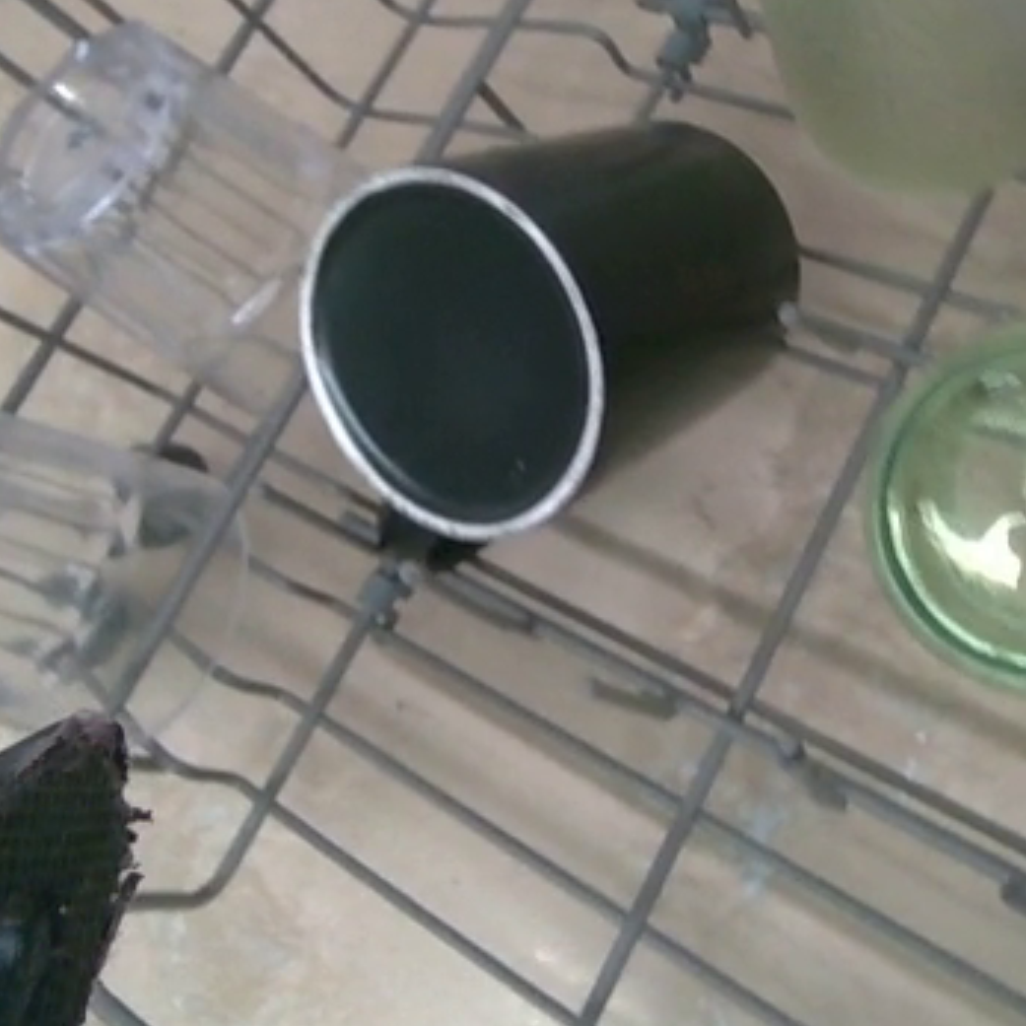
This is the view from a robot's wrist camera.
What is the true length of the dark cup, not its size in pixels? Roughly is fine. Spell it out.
one hundred twenty millimetres
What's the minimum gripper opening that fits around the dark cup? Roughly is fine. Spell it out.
seventy-three millimetres
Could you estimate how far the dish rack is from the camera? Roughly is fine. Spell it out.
two hundred ninety-six millimetres
